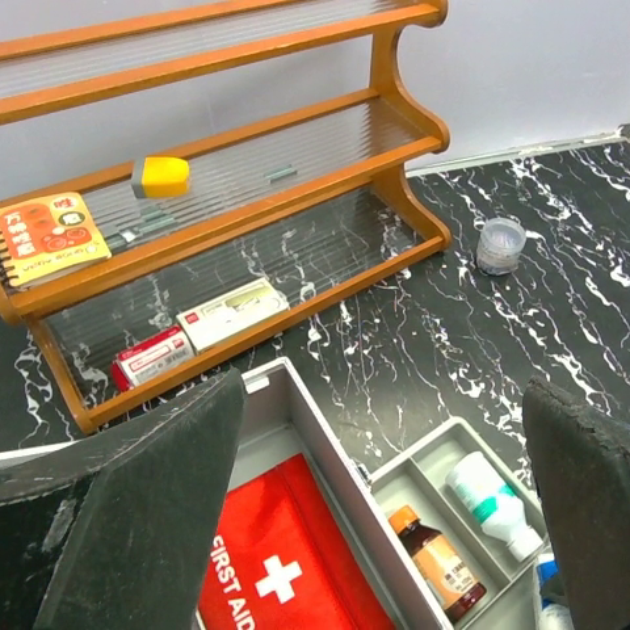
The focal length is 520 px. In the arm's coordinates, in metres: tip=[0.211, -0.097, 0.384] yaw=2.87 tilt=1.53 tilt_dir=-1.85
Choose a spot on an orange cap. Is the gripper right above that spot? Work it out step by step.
Orange cap: pixel (403, 517)
Where the gripper would land: (336, 597)
Gap right in the picture ≈ 0.056 m
Gap up in the picture ≈ 0.065 m
Picture right, in the arm's axes = (cos(yaw), sin(yaw)) = (cos(2.87), sin(2.87)) = (-0.963, 0.268)
Picture up, in the arm's axes = (-sin(yaw), cos(yaw)) = (-0.268, -0.963)
Move = gap right × picture right + gap up × picture up = 0.056 × (-0.963, 0.268) + 0.065 × (-0.268, -0.963) = (-0.071, -0.048) m
Goal = tip + move = (0.211, -0.097) + (-0.071, -0.048) = (0.140, -0.145) m
Distance to move = √((-0.071)² + (-0.048)²) = 0.086 m
Lined up (within 0.02 m)? 0.086 ≥ 0.02, so no
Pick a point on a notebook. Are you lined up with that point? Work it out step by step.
Notebook: pixel (42, 239)
Where the gripper would land: (336, 597)
Gap right in the picture ≈ -0.281 m
Gap up in the picture ≈ 0.251 m
Picture right, in the arm's axes = (cos(yaw), sin(yaw)) = (cos(2.87), sin(2.87)) = (-0.963, 0.268)
Picture up, in the arm's axes = (-sin(yaw), cos(yaw)) = (-0.268, -0.963)
Move = gap right × picture right + gap up × picture up = -0.281 × (-0.963, 0.268) + 0.251 × (-0.268, -0.963) = (0.203, -0.317) m
Goal = tip + move = (0.211, -0.097) + (0.203, -0.317) = (0.414, -0.414) m
Distance to move = √(0.203² + (-0.317)²) = 0.376 m
Lined up (within 0.02 m)? 0.376 ≥ 0.02, so no
